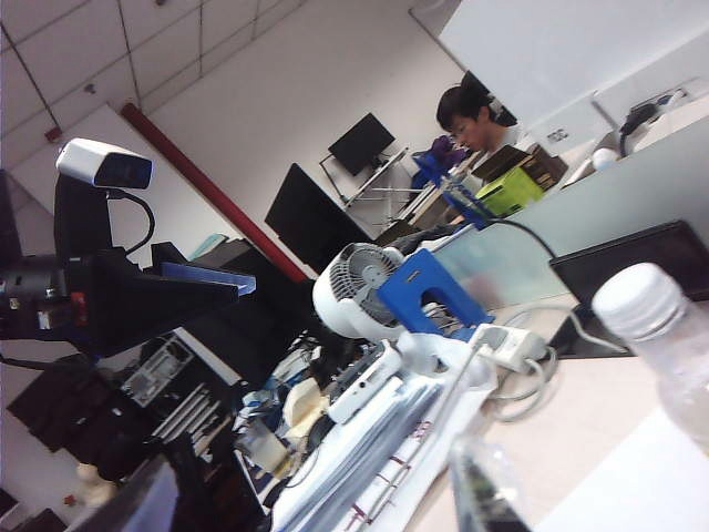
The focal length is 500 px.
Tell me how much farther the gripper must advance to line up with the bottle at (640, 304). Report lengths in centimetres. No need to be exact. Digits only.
15
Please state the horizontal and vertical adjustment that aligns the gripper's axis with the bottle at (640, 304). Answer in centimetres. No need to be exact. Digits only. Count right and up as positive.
[15, -7]
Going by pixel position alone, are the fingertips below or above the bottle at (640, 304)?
below
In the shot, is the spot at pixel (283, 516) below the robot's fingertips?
yes
